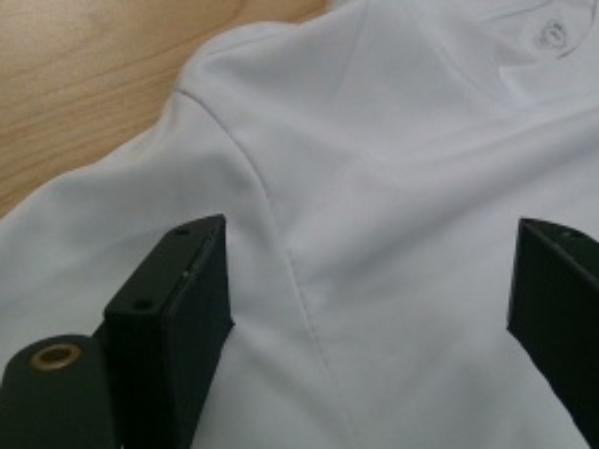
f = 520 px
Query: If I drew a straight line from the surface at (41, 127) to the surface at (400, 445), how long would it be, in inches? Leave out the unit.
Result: 4.1
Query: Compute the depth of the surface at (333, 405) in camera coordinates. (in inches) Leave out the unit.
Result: 3.7
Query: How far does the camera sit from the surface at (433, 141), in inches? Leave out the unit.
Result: 5.8
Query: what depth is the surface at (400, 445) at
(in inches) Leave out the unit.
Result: 3.7
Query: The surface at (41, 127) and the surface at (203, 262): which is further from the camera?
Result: surface at (41, 127)
